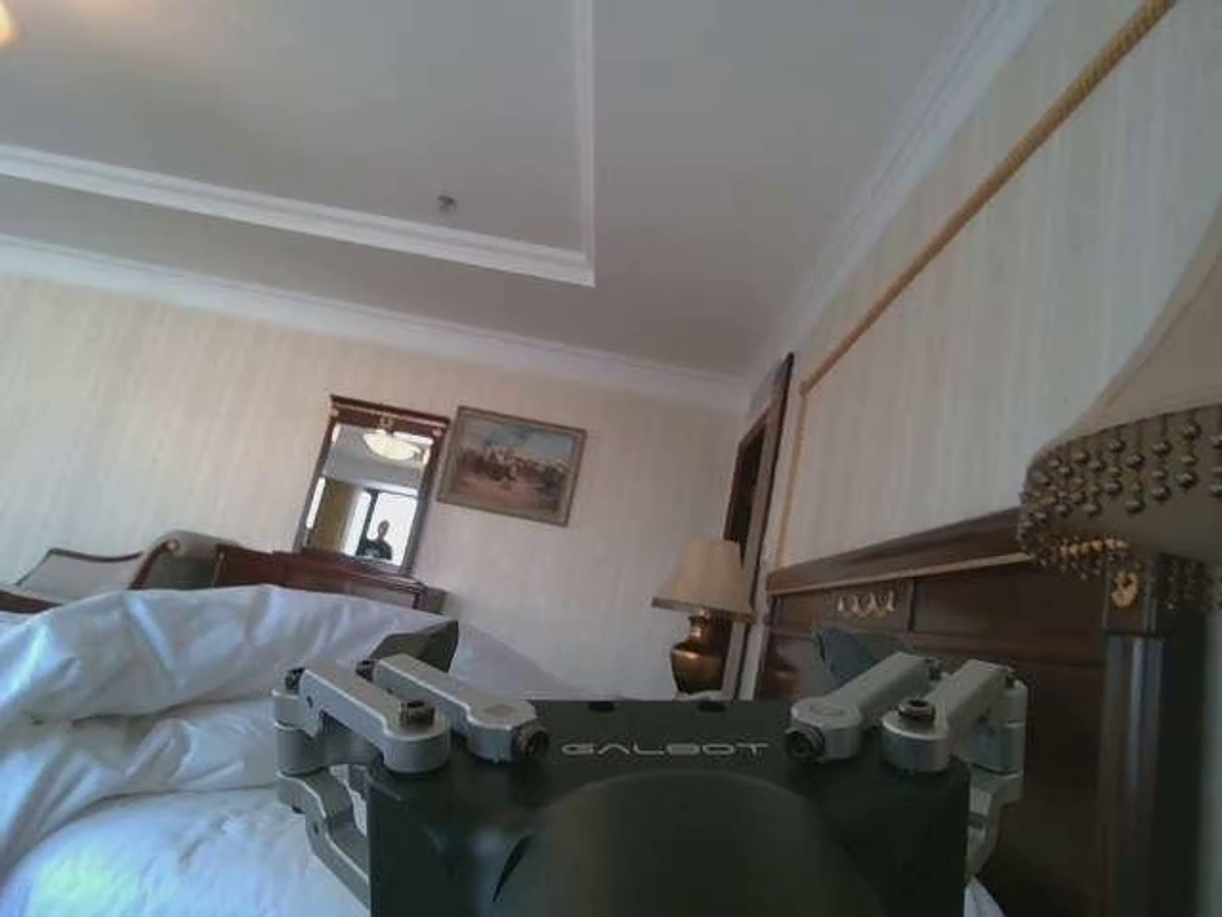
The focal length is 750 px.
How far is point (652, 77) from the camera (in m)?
2.256
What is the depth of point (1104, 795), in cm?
82.7
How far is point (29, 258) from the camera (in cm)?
474.2
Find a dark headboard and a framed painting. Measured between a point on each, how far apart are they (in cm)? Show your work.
Dark headboard: pixel (951, 591), depth ≈ 132.8 cm
Framed painting: pixel (510, 467), depth ≈ 451.2 cm
Offset in the image plane ≈ 119.5 cm
Depth offset = 451.2 - 132.8 = 318.4 cm
Distance = √(offset in the image plane² + depth offset²) = √(119.5² + 318.4²) = 340.1 cm
